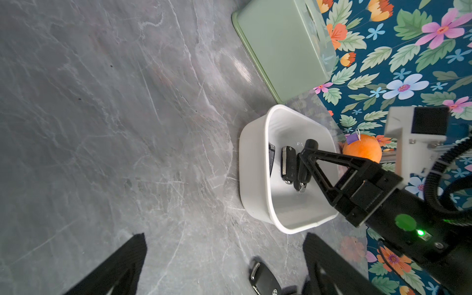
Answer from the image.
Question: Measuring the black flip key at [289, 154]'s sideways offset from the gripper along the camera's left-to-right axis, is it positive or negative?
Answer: positive

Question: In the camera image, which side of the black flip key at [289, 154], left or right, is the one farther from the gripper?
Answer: right

